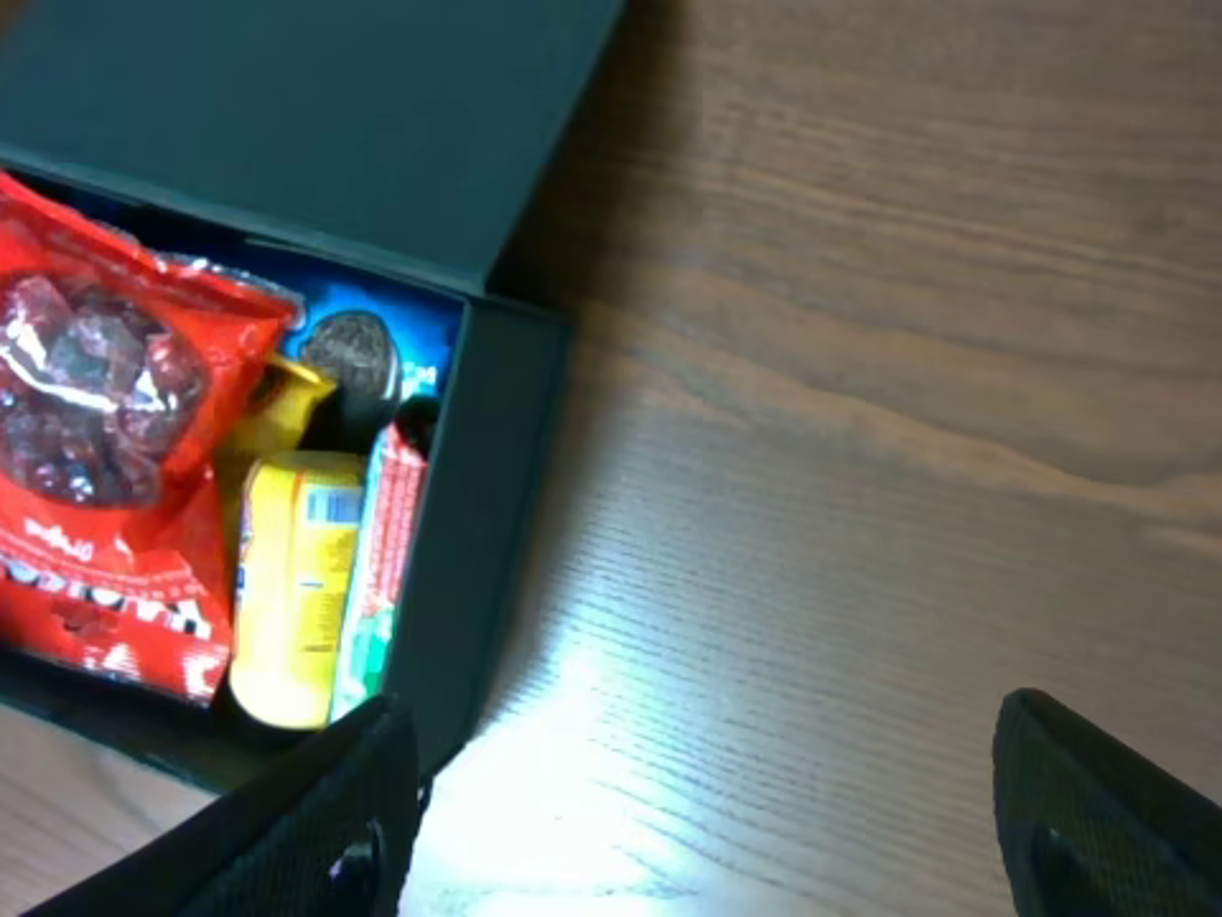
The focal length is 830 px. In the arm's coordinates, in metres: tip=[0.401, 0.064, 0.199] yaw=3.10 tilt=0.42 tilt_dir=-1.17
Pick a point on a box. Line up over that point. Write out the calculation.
Box: pixel (342, 128)
Spot straight below the gripper: (805, 521)
Gap right in the picture ≈ -0.140 m
Gap up in the picture ≈ 0.126 m
Picture right, in the arm's axes = (cos(yaw), sin(yaw)) = (cos(3.10), sin(3.10)) = (-0.999, 0.042)
Picture up, in the arm's axes = (-sin(yaw), cos(yaw)) = (-0.042, -0.999)
Move = gap right × picture right + gap up × picture up = -0.140 × (-0.999, 0.042) + 0.126 × (-0.042, -0.999) = (0.135, -0.132) m
Goal = tip + move = (0.401, 0.064) + (0.135, -0.132) = (0.536, -0.068) m
Distance to move = √(0.135² + (-0.132)²) = 0.189 m
Lined up already (within 0.02 m)? 0.189 ≥ 0.02, so no
